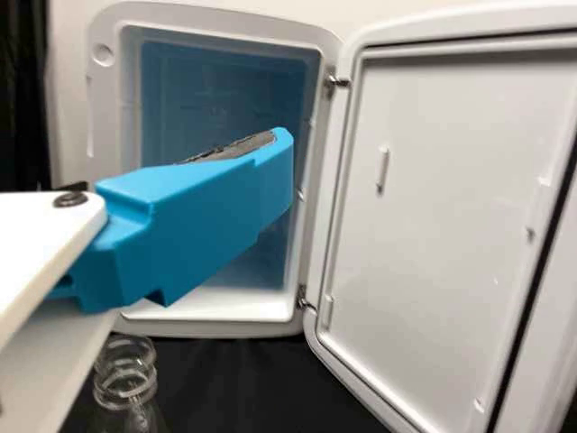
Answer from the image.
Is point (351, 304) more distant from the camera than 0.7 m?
nope
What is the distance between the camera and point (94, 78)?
Maybe 0.392 m.
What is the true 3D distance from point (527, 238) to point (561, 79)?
About 0.100 m, straight-line.
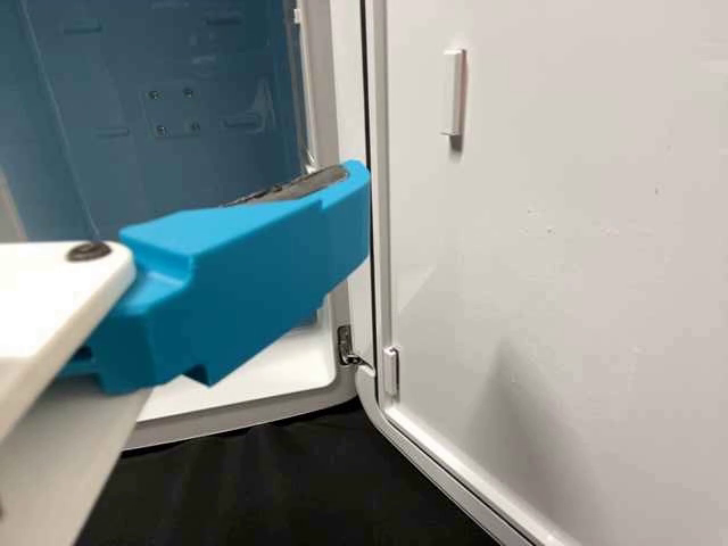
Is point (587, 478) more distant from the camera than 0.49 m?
nope
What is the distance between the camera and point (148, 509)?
Maybe 0.325 m.
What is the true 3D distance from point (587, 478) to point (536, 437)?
About 0.027 m, straight-line.
